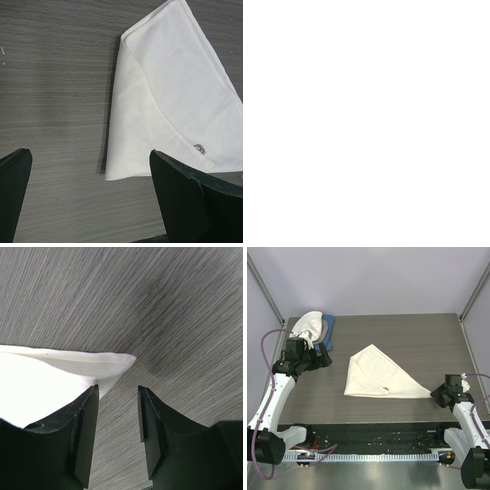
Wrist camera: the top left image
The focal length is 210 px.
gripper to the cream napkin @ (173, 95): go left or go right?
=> right
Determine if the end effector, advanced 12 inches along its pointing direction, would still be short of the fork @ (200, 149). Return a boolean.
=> False
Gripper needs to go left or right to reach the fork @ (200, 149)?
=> Should be right.
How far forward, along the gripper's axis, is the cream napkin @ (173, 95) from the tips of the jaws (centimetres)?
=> 21.1 centimetres ahead.
